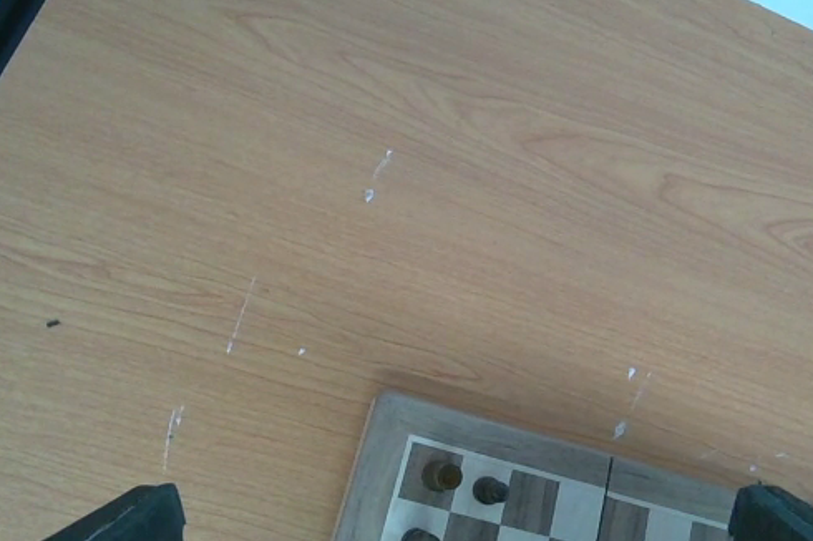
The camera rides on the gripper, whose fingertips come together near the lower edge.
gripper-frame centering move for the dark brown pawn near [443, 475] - 0.7 cm to the left, 15.3 cm down
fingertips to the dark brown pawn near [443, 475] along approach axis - 18.9 cm
